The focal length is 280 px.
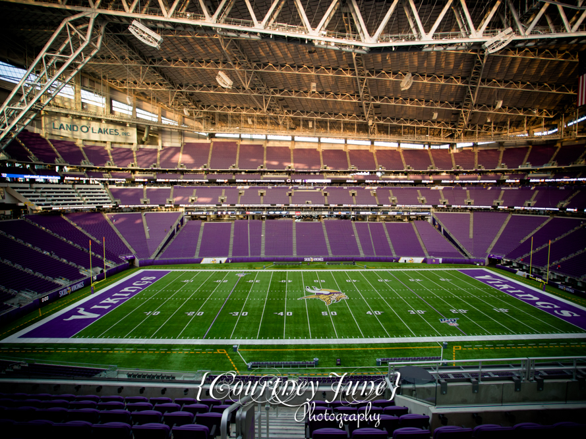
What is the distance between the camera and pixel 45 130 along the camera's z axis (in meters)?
33.1

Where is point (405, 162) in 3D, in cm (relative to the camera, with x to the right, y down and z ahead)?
(1716, -861, 4191)

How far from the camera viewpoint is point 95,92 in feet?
112

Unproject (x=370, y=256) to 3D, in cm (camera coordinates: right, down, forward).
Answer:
(905, 426, 3210)

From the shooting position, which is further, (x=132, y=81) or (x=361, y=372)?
(x=132, y=81)

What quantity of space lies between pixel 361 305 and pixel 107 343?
14.8 metres

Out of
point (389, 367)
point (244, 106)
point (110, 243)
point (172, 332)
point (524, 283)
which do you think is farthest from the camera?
point (244, 106)

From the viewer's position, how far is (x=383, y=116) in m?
36.6

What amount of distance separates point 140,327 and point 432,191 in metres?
38.9

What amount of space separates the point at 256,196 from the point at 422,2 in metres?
27.0

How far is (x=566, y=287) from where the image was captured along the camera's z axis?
21619mm

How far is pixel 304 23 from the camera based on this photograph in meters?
18.1

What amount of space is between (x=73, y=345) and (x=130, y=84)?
1171 inches

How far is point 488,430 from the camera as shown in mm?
3903

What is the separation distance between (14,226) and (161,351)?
20.5 m

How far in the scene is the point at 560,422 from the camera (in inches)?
167

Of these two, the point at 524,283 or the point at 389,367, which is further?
the point at 524,283

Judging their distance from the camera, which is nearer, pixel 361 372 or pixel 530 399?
pixel 530 399

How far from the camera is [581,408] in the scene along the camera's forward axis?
4457mm

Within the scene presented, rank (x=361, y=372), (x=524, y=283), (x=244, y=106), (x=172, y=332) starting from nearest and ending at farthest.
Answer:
(x=361, y=372) < (x=172, y=332) < (x=524, y=283) < (x=244, y=106)

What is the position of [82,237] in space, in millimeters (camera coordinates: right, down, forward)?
(-20199, 1767, 27667)

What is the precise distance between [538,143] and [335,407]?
46.5 m

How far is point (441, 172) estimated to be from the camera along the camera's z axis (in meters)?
41.2
